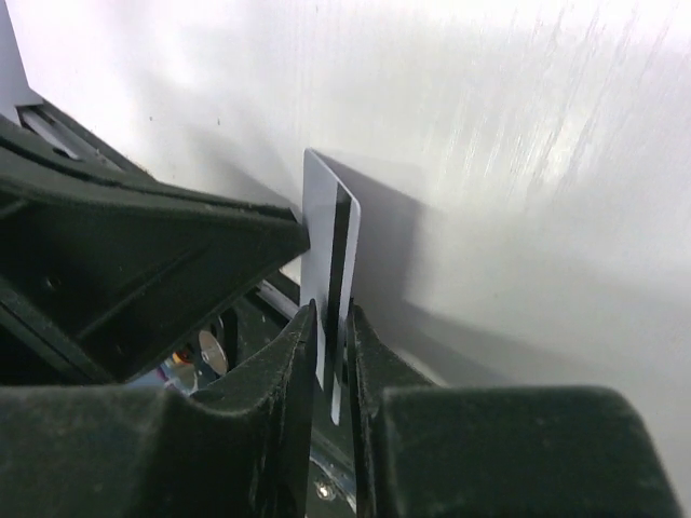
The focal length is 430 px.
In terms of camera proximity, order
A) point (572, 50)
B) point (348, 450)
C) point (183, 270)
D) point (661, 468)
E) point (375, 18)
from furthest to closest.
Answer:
point (348, 450)
point (183, 270)
point (375, 18)
point (572, 50)
point (661, 468)

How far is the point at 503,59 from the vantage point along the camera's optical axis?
0.094 metres

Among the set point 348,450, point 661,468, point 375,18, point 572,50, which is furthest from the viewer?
point 348,450

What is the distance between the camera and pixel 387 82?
0.384ft

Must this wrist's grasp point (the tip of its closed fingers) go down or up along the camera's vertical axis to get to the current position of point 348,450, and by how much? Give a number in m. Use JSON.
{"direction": "down", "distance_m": 0.069}

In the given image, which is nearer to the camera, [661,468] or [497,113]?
[661,468]

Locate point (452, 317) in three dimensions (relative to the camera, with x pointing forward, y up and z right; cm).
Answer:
(12.8, -1.7, 3.2)

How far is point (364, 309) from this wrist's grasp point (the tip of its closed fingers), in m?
0.014

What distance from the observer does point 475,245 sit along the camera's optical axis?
114 millimetres

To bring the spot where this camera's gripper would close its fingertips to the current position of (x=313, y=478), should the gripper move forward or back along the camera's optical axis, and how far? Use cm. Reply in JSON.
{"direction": "forward", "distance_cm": 7.5}

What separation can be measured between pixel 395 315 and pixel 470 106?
7.2 centimetres

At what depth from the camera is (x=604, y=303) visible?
0.314 ft

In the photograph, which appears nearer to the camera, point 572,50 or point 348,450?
point 572,50

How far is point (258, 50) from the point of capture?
149 millimetres

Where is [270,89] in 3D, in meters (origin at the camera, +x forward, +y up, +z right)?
(0.152, 0.062, -0.028)

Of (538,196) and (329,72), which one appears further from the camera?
(329,72)

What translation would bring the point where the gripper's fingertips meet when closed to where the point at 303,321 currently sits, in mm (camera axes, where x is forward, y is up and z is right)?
(-22, 2, -7)

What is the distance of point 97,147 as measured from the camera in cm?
30.7

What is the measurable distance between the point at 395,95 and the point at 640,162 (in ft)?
0.203

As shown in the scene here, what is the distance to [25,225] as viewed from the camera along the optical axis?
4.58 inches

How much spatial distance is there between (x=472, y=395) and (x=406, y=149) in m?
0.096

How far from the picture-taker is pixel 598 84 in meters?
0.083

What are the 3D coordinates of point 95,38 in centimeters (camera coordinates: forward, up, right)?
(24.5, 13.1, -14.8)

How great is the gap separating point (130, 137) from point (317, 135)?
0.564 feet

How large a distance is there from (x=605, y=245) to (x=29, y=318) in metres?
0.147

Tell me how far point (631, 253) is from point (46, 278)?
0.152m

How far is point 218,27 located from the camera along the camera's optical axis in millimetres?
161
